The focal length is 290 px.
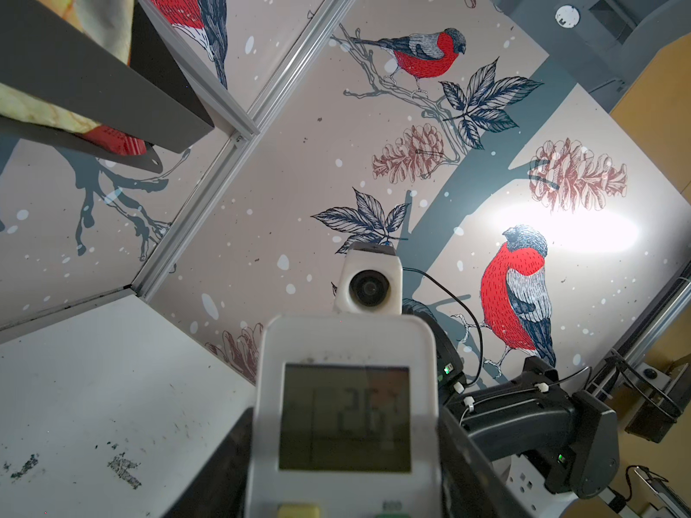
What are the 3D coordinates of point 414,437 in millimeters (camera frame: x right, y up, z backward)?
(20, -47, -84)

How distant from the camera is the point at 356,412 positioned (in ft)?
0.283

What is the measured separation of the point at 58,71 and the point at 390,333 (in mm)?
166

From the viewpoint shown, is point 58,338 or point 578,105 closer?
point 58,338

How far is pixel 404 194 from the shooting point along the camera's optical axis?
664 mm

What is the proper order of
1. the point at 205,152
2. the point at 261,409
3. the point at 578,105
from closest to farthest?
the point at 261,409, the point at 205,152, the point at 578,105

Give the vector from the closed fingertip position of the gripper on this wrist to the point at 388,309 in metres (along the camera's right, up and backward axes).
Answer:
(0.024, 0.024, -0.058)

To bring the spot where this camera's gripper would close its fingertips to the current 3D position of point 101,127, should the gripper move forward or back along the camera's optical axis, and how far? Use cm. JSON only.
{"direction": "forward", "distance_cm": 6.8}

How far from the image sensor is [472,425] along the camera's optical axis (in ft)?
0.932

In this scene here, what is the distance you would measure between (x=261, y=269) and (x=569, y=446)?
59.8 cm

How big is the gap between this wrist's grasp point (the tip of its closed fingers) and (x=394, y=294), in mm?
71

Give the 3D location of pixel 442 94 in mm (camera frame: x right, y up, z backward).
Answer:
(214, 339, -636)

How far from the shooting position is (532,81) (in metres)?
0.632

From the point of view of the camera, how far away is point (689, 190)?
28.24 inches

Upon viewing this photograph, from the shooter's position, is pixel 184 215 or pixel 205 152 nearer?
pixel 205 152

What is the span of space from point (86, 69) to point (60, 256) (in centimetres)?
44.1

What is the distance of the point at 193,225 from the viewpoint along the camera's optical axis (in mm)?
663

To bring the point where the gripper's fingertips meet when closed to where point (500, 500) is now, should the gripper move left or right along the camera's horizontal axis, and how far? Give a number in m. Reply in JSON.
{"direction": "right", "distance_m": 0.033}

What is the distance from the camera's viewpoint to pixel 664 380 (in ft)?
2.203

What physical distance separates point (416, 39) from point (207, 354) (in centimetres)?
77.9

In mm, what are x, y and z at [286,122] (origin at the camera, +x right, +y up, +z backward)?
(-134, 287, -647)

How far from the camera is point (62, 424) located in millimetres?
350

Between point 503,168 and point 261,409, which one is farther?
point 503,168

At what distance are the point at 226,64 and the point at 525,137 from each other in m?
0.628

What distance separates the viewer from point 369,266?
15.3 cm

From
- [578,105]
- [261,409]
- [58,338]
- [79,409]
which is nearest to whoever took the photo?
[261,409]
